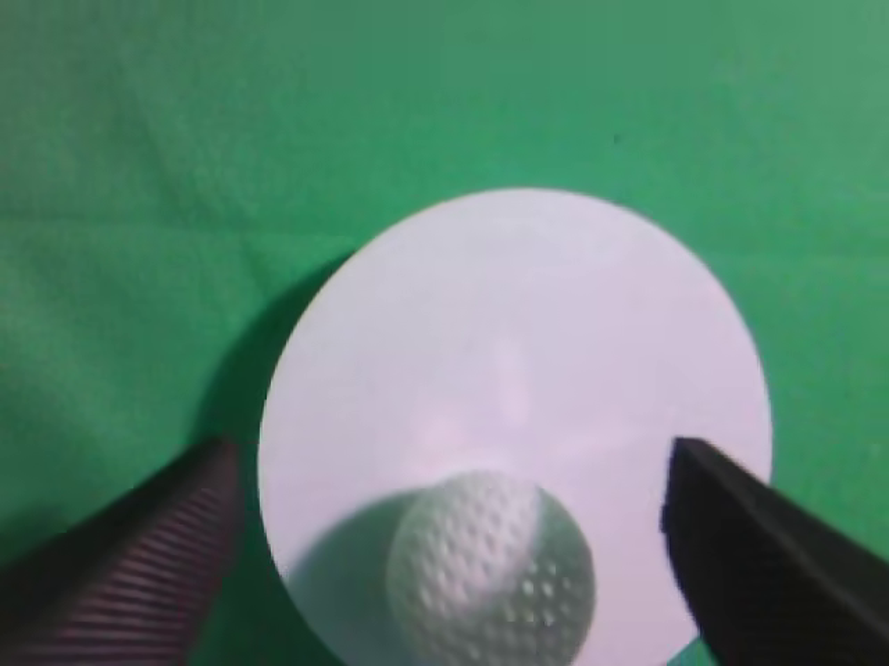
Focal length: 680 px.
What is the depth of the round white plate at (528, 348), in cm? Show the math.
Real size ~ 12.4 cm
Edges: (261, 427), (770, 427)
Size in the image = 770 - 261 = 509 px
Distance from the camera = focal length * real size / size in the image = 680 * 12.4 / 509 = 16.6 cm
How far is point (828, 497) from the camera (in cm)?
17.2
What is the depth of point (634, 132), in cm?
17.6
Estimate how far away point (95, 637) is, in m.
0.074
